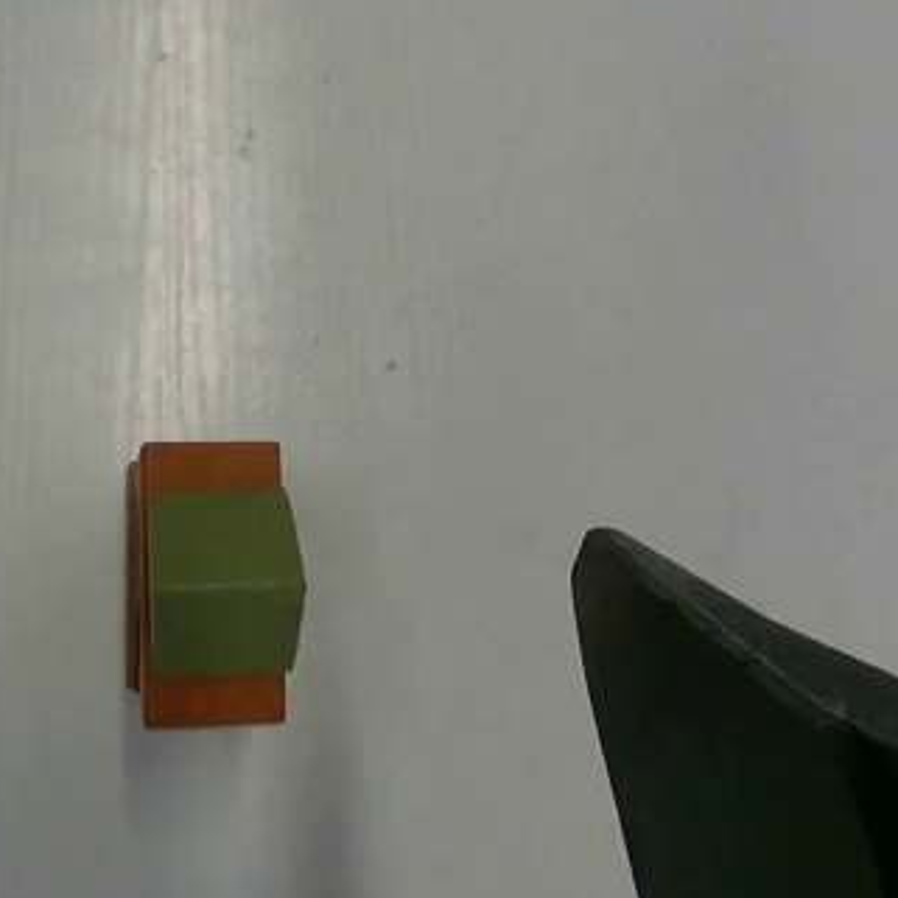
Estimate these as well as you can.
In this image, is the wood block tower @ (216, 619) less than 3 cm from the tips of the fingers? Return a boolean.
False
